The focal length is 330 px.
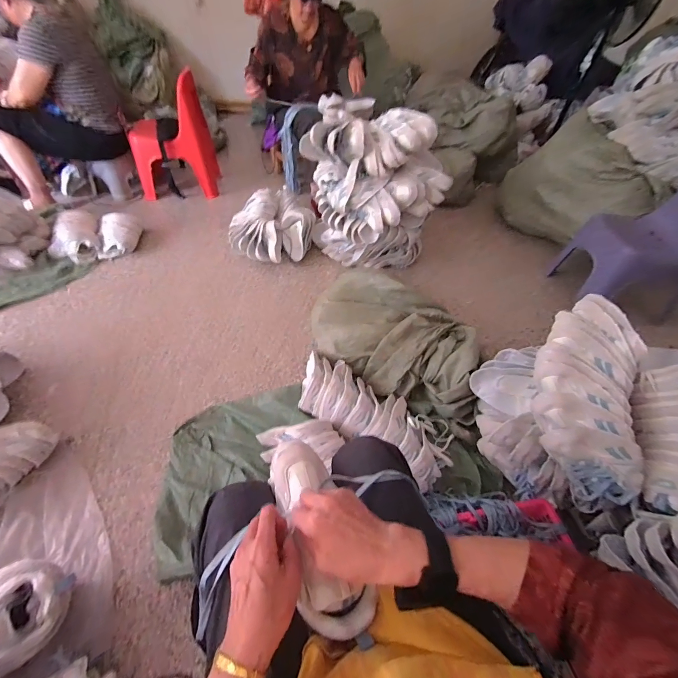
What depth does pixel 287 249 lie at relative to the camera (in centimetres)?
163.1

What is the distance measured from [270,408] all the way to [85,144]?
180.5 cm

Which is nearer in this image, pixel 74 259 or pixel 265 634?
pixel 265 634

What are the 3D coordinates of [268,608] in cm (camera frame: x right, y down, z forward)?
(-7.0, 26.8, 33.2)

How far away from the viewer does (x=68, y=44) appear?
4.904 feet

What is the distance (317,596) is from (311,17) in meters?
2.243

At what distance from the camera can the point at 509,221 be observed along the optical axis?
6.645 feet

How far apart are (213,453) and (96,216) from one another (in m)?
1.430

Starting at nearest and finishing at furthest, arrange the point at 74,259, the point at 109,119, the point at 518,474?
the point at 518,474 < the point at 74,259 < the point at 109,119

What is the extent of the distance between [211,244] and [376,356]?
1.147 m

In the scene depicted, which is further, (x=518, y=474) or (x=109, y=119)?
(x=109, y=119)

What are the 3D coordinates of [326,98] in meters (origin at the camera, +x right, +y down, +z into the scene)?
(-0.061, -1.245, 1.657)

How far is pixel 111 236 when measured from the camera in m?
1.555

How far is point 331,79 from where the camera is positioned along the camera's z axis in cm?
181.0

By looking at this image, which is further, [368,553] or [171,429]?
[171,429]

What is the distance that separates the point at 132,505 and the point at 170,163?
1.831 m

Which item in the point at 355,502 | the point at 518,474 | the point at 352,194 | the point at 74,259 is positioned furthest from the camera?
the point at 74,259

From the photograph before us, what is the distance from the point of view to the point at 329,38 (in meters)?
1.673

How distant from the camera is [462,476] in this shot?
0.940 metres

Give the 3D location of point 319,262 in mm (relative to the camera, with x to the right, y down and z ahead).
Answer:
(-97, -387, 1633)

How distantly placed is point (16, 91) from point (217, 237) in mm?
1018

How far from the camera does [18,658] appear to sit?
55.5cm

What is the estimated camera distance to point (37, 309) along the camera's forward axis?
1344 mm
